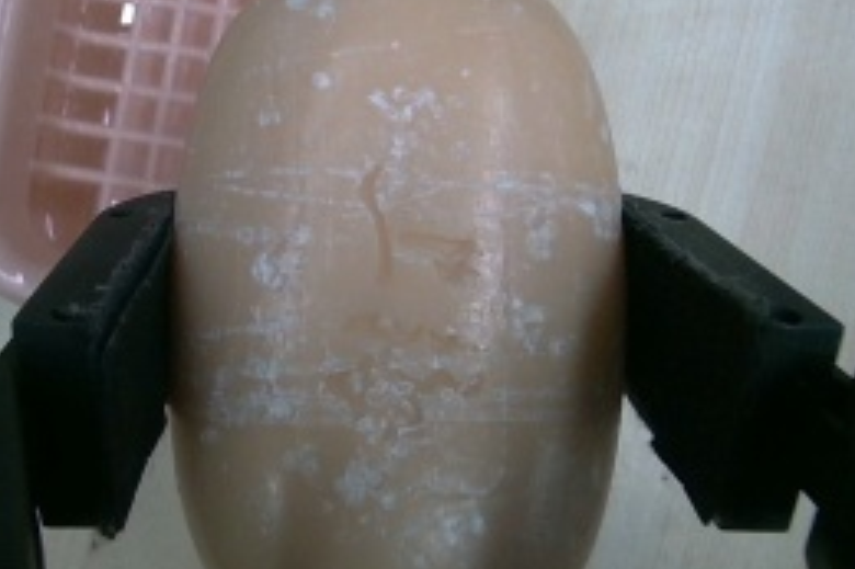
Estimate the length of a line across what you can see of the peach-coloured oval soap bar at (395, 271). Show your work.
Physical size ≈ 5.1 cm
Edges: (175, 271), (619, 271)
Apparent size = 619 - 175 = 444 px
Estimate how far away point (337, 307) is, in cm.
7.3
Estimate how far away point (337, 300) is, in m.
0.07
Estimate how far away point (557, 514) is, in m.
0.07
